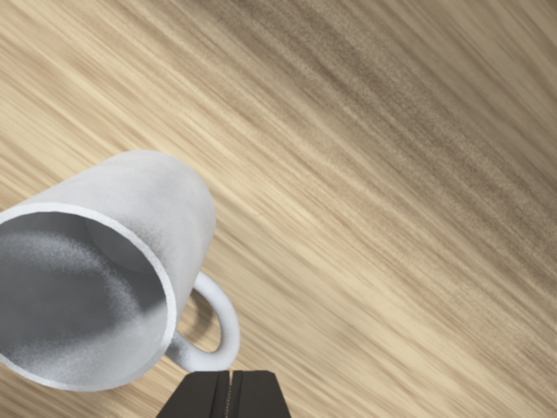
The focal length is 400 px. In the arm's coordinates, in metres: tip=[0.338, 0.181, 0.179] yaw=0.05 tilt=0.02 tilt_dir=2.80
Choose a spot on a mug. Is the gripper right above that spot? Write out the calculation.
Mug: pixel (102, 282)
Where the gripper would land: (260, 195)
Error right in the picture ≈ -0.085 m
Error up in the picture ≈ -0.042 m
Picture right, in the arm's axes = (cos(yaw), sin(yaw)) = (cos(0.05), sin(0.05)) = (0.999, 0.050)
Picture up, in the arm's axes = (-sin(yaw), cos(yaw)) = (-0.050, 0.999)
Move = error right × picture right + error up × picture up = -0.085 × (0.999, 0.050) + (-0.042) × (-0.050, 0.999) = (-0.083, -0.046) m
Target = tip + move = (0.338, 0.181) + (-0.083, -0.046) = (0.255, 0.135) m
Length of the move = √((-0.083)² + (-0.046)²) = 0.095 m
Lined up (within 0.02 m)? 0.095 ≥ 0.02, so no
